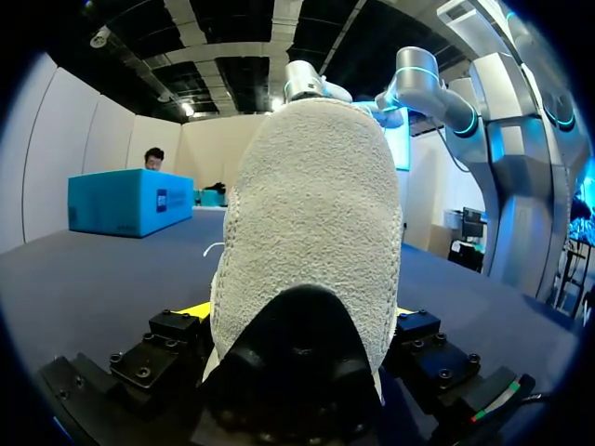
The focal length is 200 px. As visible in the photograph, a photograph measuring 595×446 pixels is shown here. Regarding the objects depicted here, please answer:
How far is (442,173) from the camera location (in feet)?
7.829

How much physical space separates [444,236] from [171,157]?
4100 mm

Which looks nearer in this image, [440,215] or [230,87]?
[440,215]

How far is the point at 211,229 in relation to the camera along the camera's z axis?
0.469 meters

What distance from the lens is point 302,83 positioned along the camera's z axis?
0.383 m

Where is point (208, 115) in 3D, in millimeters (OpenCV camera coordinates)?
(-2246, -2896, 4124)

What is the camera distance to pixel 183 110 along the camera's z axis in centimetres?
372.6

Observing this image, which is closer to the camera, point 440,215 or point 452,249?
point 452,249

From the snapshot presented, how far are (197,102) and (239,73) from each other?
144.0 cm

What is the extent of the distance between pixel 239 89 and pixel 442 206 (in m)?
4.828

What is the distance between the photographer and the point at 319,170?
54 mm

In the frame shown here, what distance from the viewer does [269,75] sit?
3.202 meters

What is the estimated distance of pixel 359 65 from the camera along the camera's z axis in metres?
2.560

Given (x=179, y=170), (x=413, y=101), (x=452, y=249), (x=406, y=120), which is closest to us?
(x=413, y=101)

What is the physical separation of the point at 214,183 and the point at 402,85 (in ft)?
7.817

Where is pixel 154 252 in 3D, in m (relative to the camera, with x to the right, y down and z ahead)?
(-0.222, 0.039, 0.251)

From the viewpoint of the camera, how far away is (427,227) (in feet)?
8.391

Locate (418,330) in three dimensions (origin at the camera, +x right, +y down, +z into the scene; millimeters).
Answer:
(50, 42, 60)

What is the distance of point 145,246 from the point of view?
0.269 m

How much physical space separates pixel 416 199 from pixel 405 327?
3023mm

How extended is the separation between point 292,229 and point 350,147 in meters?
0.030

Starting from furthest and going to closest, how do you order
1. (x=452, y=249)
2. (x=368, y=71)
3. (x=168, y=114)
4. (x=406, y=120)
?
(x=168, y=114) → (x=368, y=71) → (x=452, y=249) → (x=406, y=120)

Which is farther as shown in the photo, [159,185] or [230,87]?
[230,87]
